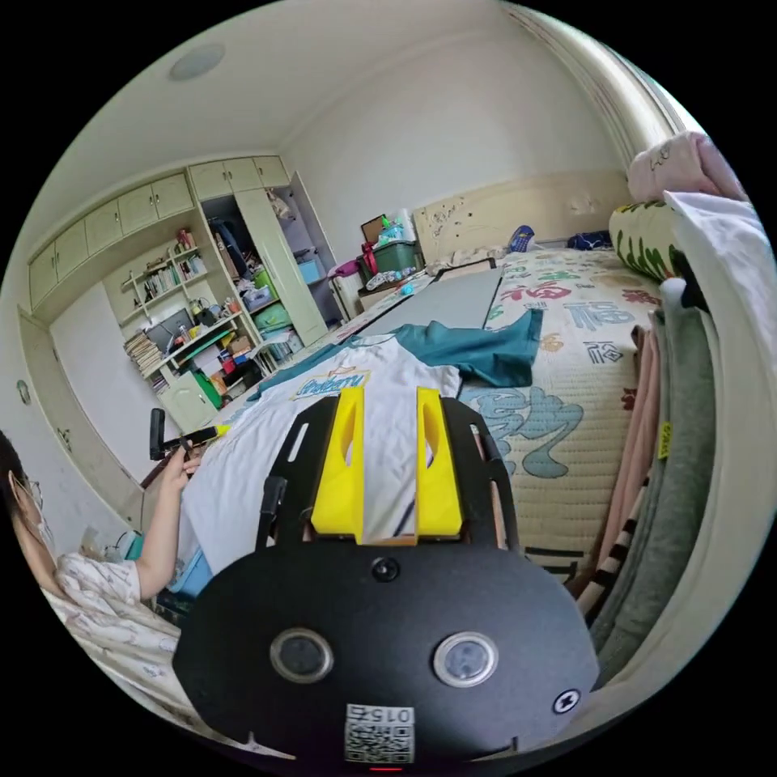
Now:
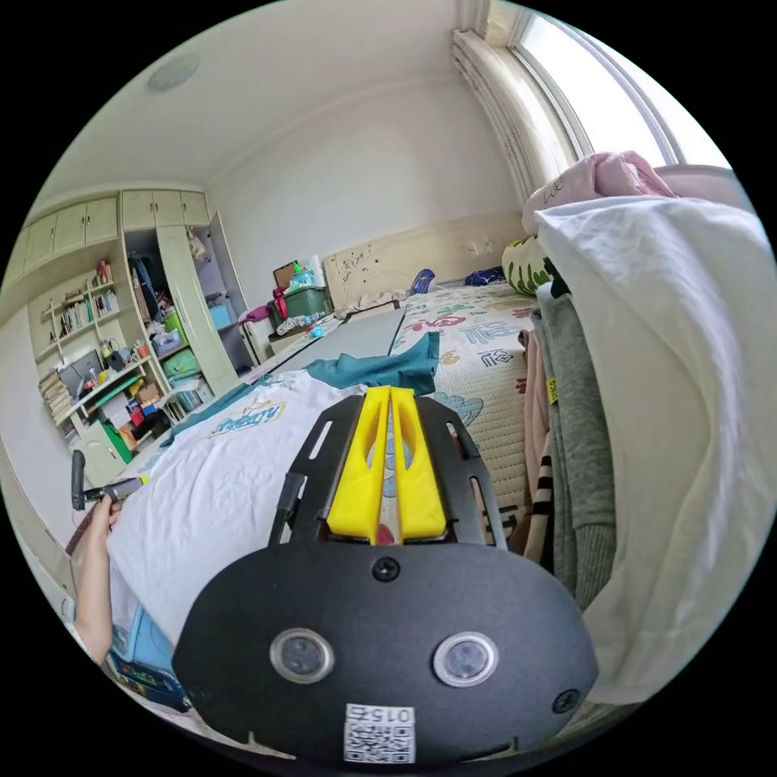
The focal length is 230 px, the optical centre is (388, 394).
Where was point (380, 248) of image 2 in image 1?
[474, 200]
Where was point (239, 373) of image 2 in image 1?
[329, 326]
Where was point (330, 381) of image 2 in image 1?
[419, 353]
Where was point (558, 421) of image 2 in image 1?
[658, 487]
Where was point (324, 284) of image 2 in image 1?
[415, 238]
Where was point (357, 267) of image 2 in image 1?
[449, 220]
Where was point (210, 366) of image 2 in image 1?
[301, 319]
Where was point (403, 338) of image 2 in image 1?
[500, 308]
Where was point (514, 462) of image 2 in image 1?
[599, 500]
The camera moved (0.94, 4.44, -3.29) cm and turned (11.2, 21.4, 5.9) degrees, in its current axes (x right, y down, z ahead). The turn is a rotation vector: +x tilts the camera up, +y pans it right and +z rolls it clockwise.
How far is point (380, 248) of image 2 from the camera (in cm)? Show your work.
Same point in image 1: (474, 200)
Lens distortion: too large to triangulate
Depth ~ 232.4 cm
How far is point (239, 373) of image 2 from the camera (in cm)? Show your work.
Same point in image 1: (329, 326)
Lens distortion: too large to triangulate
Depth ~ 315.6 cm
